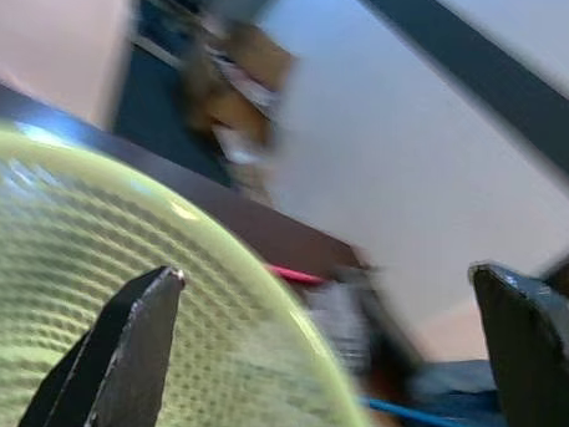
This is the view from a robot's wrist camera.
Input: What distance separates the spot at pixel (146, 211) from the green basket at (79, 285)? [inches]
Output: 2.3
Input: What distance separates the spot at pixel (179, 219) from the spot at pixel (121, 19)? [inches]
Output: 31.0
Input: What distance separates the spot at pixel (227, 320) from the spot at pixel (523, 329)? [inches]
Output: 9.9
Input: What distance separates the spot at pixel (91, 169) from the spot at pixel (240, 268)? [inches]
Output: 4.2
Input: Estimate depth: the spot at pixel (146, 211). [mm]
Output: 302
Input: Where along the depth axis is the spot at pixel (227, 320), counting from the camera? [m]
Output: 0.321
